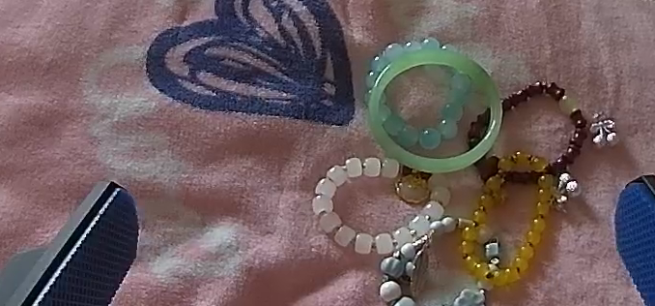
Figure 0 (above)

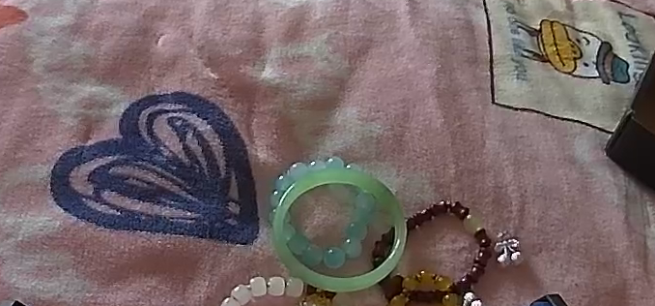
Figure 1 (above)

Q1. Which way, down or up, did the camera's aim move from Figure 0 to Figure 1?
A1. up

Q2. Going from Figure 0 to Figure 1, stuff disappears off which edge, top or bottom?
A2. bottom

